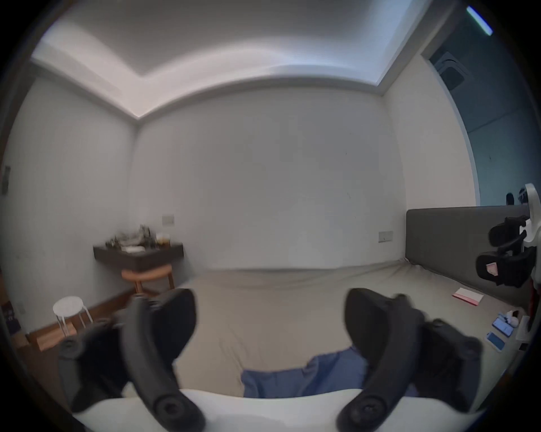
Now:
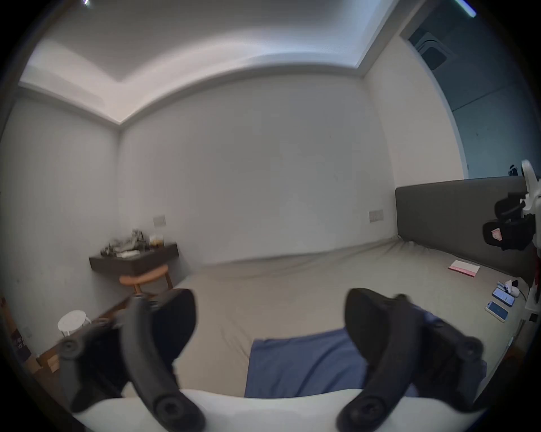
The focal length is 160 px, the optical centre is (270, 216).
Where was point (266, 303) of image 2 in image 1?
[267, 316]
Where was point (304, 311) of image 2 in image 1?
[304, 328]
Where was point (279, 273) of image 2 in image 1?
[283, 287]
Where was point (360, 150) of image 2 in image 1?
[375, 169]
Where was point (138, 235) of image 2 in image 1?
[145, 231]
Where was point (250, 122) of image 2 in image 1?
[268, 132]
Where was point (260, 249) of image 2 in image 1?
[266, 259]
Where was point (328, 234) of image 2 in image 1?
[336, 251]
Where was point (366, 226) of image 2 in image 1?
[374, 246]
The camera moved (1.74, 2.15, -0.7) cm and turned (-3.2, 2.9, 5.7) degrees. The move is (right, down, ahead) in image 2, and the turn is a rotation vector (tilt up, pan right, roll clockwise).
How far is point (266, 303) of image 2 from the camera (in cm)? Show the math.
In image 1: (267, 316)
Lens distortion: too large to triangulate
Estimated depth ≈ 74.1 cm
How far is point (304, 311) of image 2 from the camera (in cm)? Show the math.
In image 1: (304, 328)
Lens distortion: too large to triangulate
Estimated depth ≈ 63.1 cm
